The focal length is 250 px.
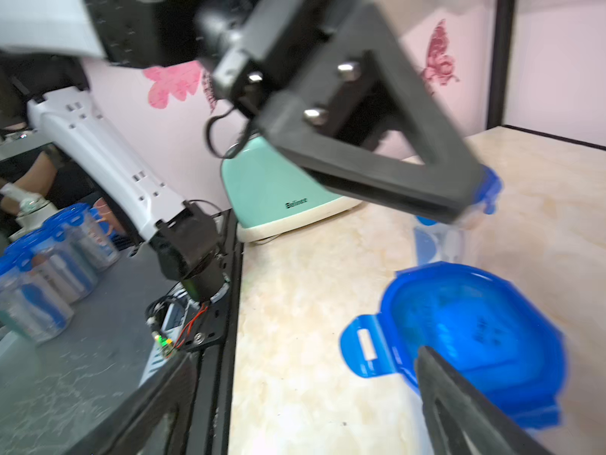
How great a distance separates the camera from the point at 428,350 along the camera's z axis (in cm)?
9.4

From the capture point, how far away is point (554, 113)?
0.55m

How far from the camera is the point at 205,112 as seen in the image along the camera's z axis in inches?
24.26

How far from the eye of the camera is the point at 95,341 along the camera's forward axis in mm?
443

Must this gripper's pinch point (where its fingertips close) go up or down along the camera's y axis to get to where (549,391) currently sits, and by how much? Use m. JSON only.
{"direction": "down", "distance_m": 0.020}

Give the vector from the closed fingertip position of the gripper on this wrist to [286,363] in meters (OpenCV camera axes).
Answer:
(-0.021, 0.108, 0.223)

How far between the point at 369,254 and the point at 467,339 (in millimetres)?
291

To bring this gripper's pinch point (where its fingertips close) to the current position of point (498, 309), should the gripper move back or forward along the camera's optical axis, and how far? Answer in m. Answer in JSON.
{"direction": "forward", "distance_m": 0.048}

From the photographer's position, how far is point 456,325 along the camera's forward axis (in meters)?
0.14

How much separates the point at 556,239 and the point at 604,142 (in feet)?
1.03

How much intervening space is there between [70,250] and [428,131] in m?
0.71

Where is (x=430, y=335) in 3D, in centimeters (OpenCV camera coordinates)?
(7.2, 5.7, 14.6)

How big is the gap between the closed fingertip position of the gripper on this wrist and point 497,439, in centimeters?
5.7

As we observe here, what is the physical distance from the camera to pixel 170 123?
2.010ft

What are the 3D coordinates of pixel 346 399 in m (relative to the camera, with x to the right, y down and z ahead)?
(0.045, 0.166, 0.270)

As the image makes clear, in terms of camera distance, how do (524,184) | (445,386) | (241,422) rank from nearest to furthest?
(445,386) → (241,422) → (524,184)

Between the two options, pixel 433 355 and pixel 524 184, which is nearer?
pixel 433 355

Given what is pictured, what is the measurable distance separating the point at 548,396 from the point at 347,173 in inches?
5.03

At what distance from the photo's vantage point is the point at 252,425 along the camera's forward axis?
275 mm

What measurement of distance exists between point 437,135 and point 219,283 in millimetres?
393

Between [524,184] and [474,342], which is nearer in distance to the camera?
[474,342]

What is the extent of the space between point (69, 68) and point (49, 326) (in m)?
0.42

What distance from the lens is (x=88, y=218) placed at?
600 millimetres

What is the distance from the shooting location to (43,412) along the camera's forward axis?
1.173 feet

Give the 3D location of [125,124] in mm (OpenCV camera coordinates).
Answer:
(-421, -227, 597)

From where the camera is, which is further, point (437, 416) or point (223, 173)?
point (223, 173)

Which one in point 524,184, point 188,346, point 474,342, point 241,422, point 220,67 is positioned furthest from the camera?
point 524,184
